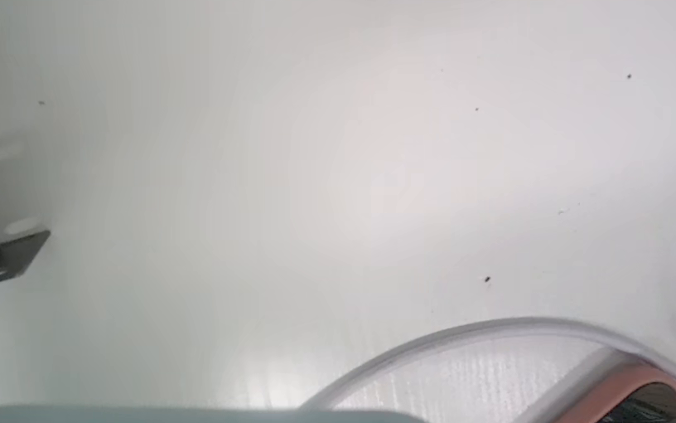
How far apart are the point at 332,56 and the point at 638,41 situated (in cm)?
9.7

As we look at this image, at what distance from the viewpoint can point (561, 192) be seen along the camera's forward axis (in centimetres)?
21.8

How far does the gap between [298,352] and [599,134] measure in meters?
0.119

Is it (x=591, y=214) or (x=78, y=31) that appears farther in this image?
(x=591, y=214)

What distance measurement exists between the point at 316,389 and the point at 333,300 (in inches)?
1.28

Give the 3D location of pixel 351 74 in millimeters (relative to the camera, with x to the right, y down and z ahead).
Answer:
(2, -40, 190)

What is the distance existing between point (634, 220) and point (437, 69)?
0.087 m

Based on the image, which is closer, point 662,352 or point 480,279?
point 480,279

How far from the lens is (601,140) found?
0.218 metres

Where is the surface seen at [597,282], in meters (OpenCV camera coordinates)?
(0.087, 0.025, 0.228)

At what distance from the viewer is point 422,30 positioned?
194 mm

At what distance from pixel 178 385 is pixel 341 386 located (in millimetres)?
60

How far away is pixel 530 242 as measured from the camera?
0.218 metres

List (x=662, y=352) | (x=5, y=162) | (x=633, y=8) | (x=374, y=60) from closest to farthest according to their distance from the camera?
(x=5, y=162) < (x=374, y=60) < (x=633, y=8) < (x=662, y=352)

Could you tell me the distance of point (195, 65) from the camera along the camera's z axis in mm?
175

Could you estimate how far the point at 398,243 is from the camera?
20.4cm

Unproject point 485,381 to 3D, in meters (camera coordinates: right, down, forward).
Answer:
(0.052, 0.060, 0.224)

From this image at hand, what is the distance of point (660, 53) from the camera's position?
0.218m

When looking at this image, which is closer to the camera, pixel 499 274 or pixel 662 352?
pixel 499 274

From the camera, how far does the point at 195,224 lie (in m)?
0.183

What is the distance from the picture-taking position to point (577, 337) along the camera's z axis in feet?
0.756

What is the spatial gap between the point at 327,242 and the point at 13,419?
0.148 meters

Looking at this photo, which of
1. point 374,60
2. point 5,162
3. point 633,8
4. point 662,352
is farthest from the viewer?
point 662,352
